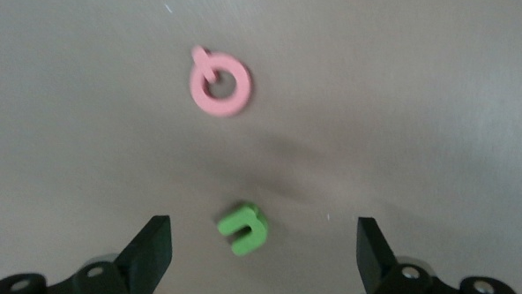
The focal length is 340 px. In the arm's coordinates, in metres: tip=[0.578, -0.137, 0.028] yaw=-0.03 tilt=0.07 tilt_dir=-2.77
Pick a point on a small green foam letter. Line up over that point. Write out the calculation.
Small green foam letter: at (248, 215)
Where the gripper would land: (271, 209)
Error right in the image ~ -0.012 m
Error up in the image ~ 0.000 m
Image right, in the arm's axes = (cos(yaw), sin(yaw)) = (cos(-0.03), sin(-0.03)) = (1.000, -0.030)
Image up, in the arm's axes = (-sin(yaw), cos(yaw)) = (0.030, 1.000)
Move = error right * image right + error up * image up = -0.012 * (1.000, -0.030) + 0.000 * (0.030, 1.000) = (-0.012, 0.000) m
Target = tip + move = (0.578, -0.137) + (-0.012, 0.000) = (0.566, -0.137) m
Distance to move = sqrt((-0.012)**2 + 0.000**2) = 0.012 m
Lined up to begin with (within 0.02 m)? 0.012 < 0.02, so yes
